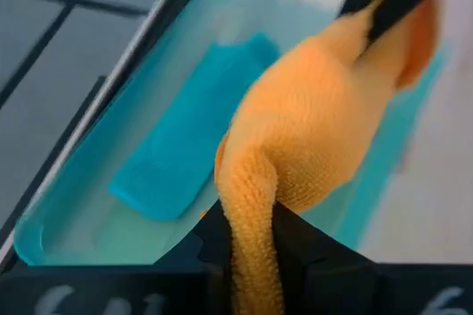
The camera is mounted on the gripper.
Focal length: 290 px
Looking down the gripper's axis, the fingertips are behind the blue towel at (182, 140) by 0.13 metres.
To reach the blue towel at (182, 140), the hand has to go left.
